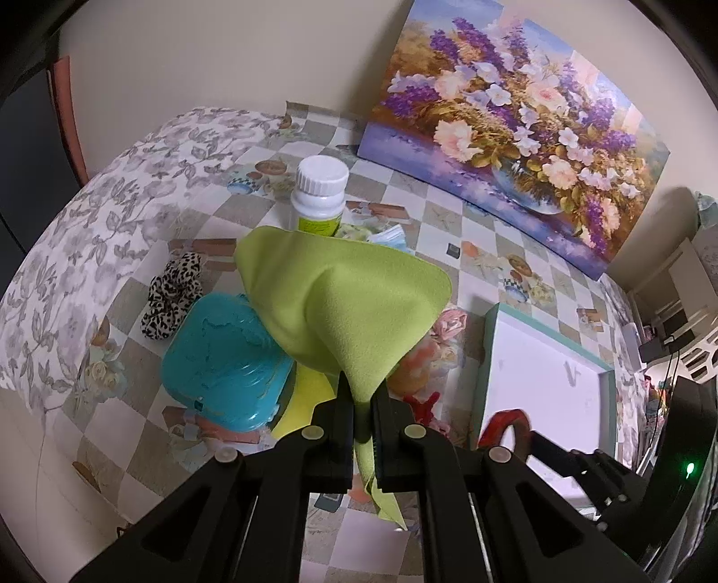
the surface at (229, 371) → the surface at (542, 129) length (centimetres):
55.1
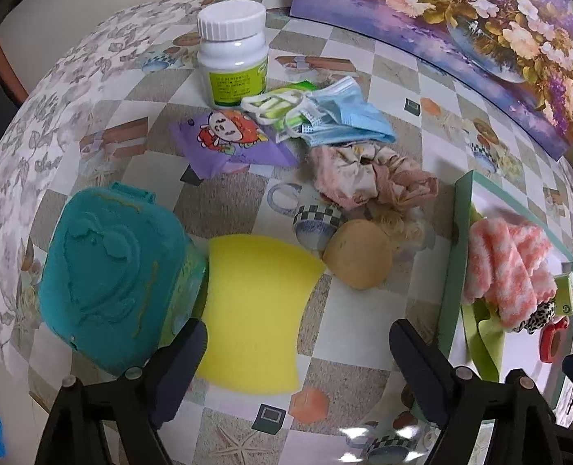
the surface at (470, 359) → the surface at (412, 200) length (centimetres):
16.1
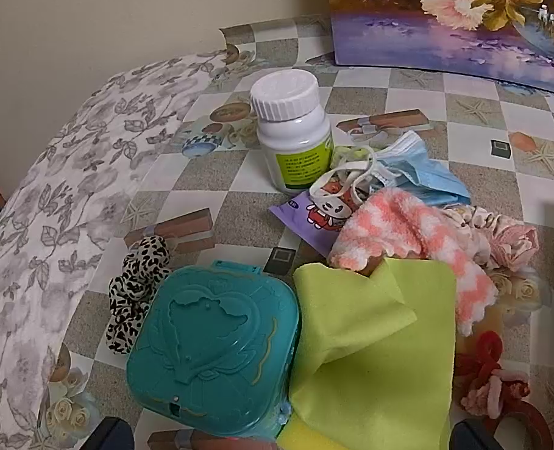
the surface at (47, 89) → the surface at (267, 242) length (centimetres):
82.7
